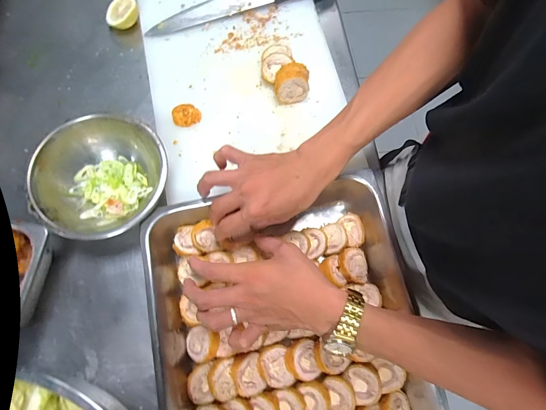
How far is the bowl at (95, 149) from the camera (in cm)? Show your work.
Opposite edges: (26, 176), (167, 176)
Physical size ≈ 19.5 cm
Size in pixels = 167 - 26 = 141 px
Focal length ≈ 310 px
Depth = focal length * physical size / size in pixels = 310 * 19.5 / 141 = 42.9 cm
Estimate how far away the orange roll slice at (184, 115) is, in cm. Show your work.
Opposite edges: (171, 115), (201, 115)
Physical size ≈ 4.7 cm
Size in pixels = 201 - 171 = 30 px
Depth = focal length * physical size / size in pixels = 310 * 4.7 / 30 = 48.6 cm
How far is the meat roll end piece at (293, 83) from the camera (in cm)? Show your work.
Opposite edges: (291, 62), (291, 104)
Physical size ≈ 6.6 cm
Size in pixels = 104 - 62 = 42 px
Depth = focal length * physical size / size in pixels = 310 * 6.6 / 42 = 48.7 cm
